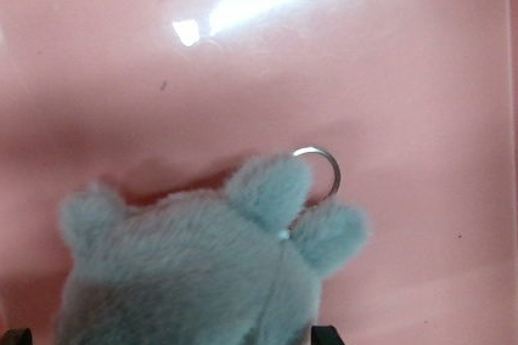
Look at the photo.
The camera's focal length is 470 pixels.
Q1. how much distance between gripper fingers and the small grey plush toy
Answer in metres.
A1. 0.044

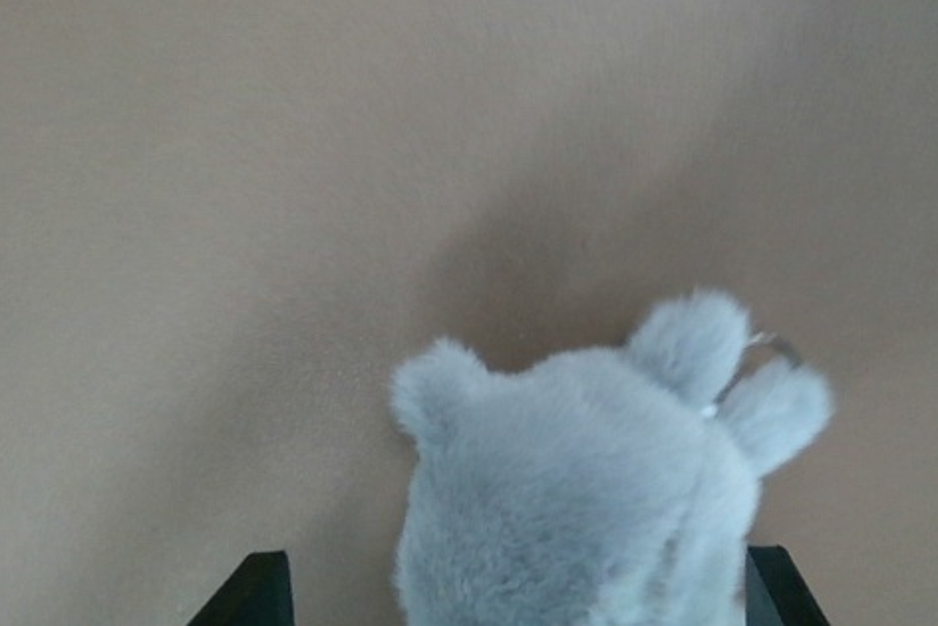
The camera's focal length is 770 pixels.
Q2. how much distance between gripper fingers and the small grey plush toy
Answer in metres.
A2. 0.023

